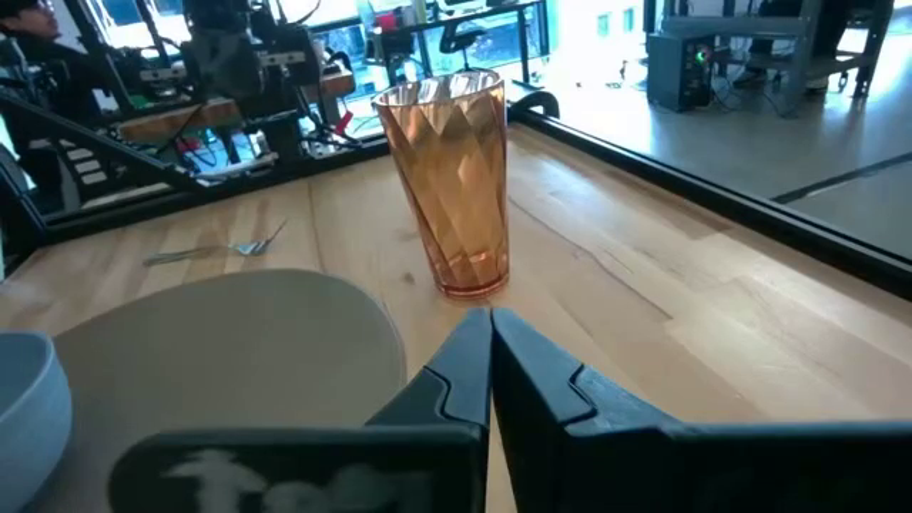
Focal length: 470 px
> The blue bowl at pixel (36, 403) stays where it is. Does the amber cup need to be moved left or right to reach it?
left
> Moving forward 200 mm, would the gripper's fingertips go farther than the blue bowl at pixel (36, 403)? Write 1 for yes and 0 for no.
1
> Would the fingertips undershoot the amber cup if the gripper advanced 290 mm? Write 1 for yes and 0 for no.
0
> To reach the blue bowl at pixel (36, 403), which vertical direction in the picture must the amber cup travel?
down
